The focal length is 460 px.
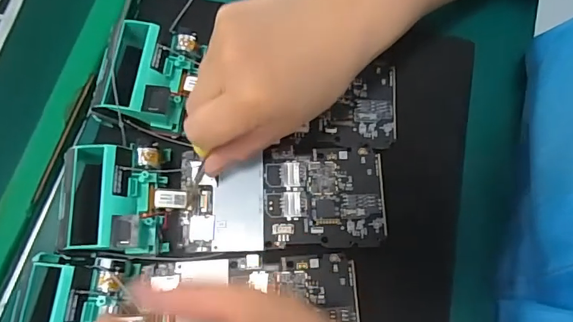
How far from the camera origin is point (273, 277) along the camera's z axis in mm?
282

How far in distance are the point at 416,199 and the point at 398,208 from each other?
0.014 meters

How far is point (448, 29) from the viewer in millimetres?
335

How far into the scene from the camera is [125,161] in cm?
27.6

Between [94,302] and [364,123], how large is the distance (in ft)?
0.651

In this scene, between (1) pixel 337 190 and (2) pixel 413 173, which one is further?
(2) pixel 413 173

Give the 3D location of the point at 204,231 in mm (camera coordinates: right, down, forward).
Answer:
(-52, 45, 290)

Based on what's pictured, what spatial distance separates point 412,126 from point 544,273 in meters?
0.124

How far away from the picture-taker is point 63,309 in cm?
24.7

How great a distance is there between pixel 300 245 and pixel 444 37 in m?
0.184

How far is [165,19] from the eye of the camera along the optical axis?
14.38 inches

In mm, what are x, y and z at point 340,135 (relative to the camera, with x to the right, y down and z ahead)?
(36, -17, 309)

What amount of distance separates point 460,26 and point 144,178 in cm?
24.6

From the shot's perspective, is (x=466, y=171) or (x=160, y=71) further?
(x=466, y=171)

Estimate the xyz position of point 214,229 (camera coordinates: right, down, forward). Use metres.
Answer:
(-0.046, 0.044, 0.291)

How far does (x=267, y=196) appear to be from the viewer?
297mm

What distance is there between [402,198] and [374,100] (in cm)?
7.4

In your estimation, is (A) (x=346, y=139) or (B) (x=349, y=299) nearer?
(B) (x=349, y=299)

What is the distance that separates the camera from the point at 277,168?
30.2cm

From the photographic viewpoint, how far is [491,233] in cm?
31.3

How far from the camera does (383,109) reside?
31.2 cm
